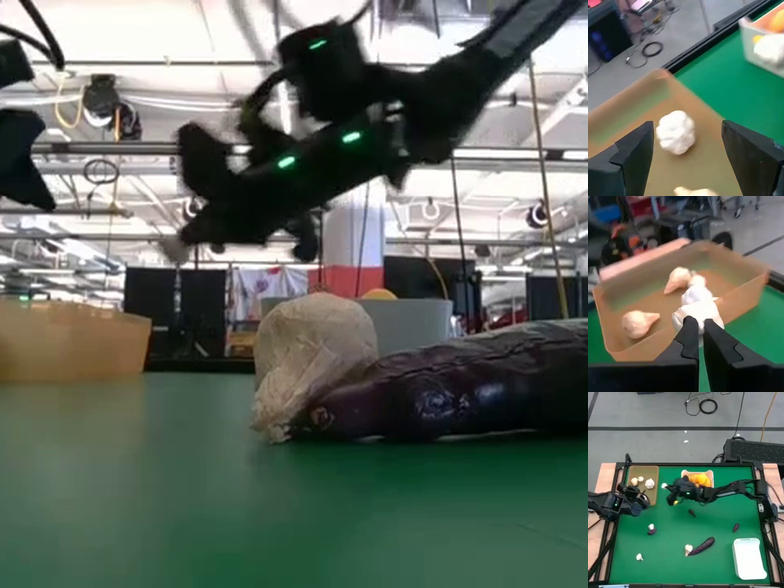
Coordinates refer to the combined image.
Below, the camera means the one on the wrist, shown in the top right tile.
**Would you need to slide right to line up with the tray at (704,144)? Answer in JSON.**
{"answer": true}

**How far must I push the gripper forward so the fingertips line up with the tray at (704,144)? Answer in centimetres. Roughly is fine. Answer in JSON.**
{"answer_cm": 14}

